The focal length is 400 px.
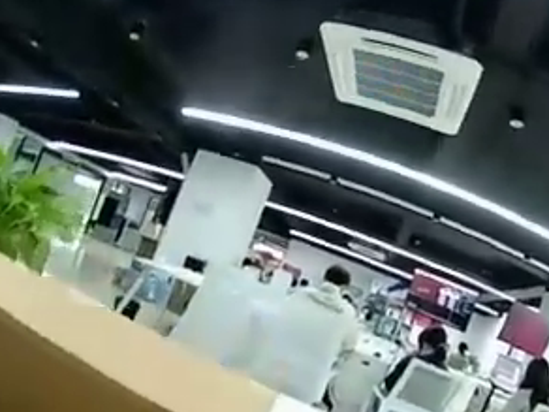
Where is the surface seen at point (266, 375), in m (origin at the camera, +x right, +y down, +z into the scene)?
(-0.016, 0.467, 1.027)

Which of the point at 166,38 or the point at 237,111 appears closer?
the point at 166,38

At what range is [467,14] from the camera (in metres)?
1.825

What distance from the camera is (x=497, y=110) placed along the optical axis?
7.940ft

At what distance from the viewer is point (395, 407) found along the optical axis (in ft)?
7.599

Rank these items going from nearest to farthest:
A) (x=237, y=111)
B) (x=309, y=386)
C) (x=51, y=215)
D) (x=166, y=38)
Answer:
1. (x=51, y=215)
2. (x=309, y=386)
3. (x=166, y=38)
4. (x=237, y=111)

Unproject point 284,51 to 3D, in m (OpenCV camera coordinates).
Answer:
(0.104, -1.162, 2.817)

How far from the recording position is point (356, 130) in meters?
3.534

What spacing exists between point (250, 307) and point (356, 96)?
2150 millimetres

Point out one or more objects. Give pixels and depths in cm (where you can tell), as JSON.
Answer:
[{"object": "green plant", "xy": [2, 202], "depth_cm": 60.4}, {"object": "lid", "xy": [21, 371]}]

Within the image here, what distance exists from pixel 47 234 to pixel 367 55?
2173mm

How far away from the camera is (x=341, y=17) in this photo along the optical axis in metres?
2.255

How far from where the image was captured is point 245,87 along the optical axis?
3.500m

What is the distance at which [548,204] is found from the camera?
10.113ft

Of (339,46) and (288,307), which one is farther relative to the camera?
(339,46)

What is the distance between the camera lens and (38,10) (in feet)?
9.450

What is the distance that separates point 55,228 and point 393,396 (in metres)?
2.384

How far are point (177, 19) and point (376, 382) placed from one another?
3158 mm
